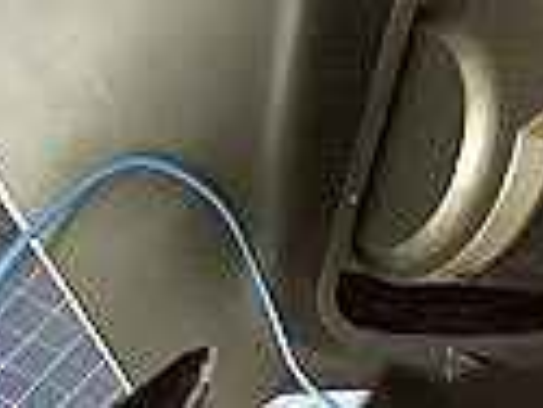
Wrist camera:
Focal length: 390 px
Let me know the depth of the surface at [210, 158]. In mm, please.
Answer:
Roughly 194 millimeters.
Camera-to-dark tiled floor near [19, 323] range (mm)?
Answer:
The depth is 506 millimeters.
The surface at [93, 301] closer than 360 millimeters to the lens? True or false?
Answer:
True.
